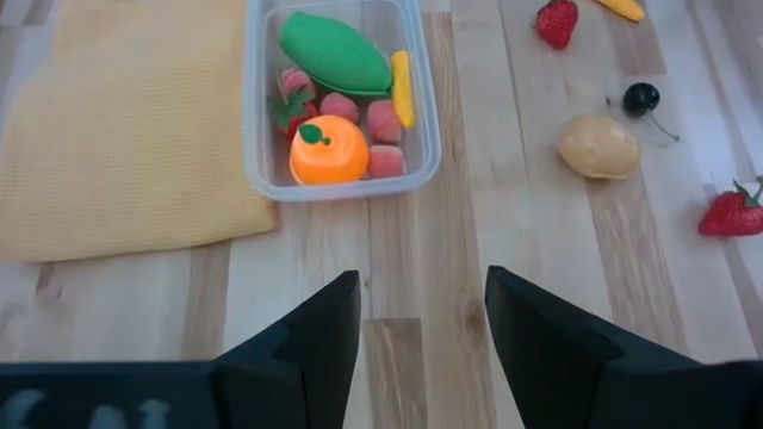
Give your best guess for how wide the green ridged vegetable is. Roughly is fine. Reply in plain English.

0.05 metres or so.

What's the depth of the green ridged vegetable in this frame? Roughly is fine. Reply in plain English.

It's 0.28 metres away.

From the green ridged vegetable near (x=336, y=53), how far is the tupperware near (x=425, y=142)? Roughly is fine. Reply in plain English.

Estimated: 0.10 metres.

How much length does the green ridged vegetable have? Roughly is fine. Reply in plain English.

That's around 0.09 metres.

